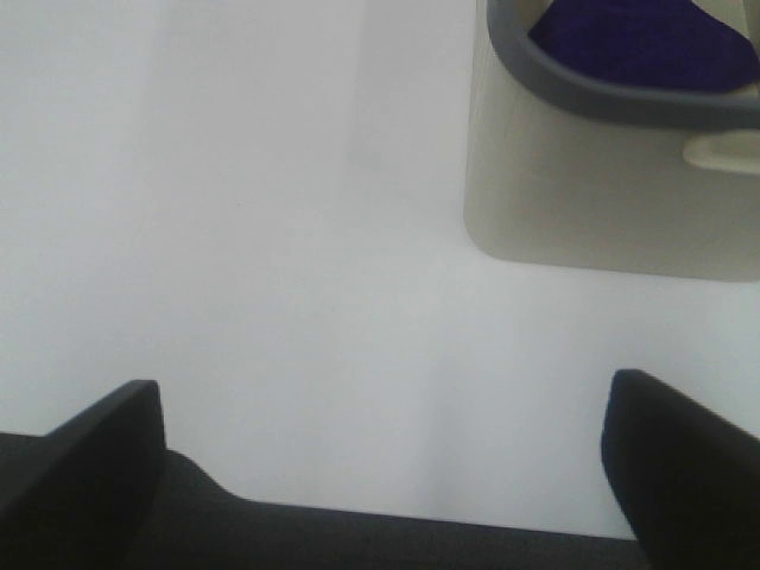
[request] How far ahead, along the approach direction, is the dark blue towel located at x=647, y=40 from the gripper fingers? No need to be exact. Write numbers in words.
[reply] Thirty-nine centimetres
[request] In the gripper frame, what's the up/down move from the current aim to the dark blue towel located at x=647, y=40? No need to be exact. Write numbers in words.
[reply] Up seven centimetres
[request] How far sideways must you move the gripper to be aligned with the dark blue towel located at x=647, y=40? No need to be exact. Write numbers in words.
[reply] Right twenty-one centimetres
